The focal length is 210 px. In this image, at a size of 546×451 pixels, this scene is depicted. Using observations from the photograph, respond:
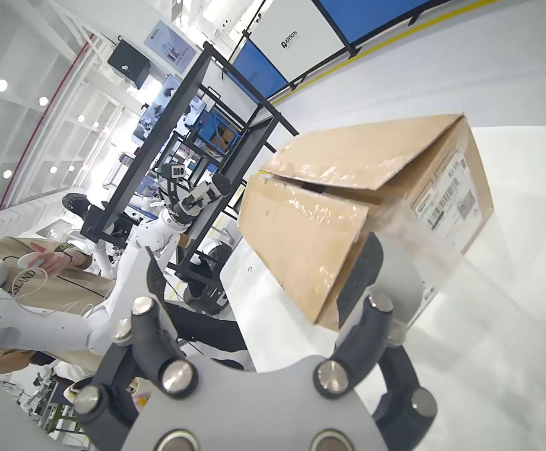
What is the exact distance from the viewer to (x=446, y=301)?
10.08 inches

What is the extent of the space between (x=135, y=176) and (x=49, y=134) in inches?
184.22

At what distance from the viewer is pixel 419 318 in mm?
270

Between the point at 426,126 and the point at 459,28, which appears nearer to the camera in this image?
the point at 426,126

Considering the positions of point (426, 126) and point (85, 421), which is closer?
point (85, 421)

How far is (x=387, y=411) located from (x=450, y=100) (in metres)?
1.482

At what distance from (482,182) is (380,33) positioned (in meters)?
2.580

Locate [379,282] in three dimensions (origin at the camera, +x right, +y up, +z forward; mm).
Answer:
(39, -22, 78)

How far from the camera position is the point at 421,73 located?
1.279 metres

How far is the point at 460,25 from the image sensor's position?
1.203 m

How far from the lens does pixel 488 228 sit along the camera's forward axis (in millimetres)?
255

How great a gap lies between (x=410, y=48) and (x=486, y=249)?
201.1cm

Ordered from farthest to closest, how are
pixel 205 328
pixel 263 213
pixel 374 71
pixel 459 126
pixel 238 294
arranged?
pixel 374 71
pixel 205 328
pixel 238 294
pixel 263 213
pixel 459 126

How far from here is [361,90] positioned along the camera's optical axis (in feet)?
5.551

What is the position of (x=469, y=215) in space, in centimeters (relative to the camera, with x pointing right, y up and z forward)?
(22.4, 1.1, 23.3)

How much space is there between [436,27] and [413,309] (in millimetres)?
2262

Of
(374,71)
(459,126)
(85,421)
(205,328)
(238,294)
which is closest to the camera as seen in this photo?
(85,421)

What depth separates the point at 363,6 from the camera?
1.654 metres

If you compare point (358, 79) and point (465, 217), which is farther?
point (358, 79)

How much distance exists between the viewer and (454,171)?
0.192 m

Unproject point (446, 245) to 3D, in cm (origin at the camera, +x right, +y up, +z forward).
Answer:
(19.6, -2.4, 23.3)

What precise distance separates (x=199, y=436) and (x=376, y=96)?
1.942m

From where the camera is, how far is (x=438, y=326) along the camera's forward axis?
0.251m
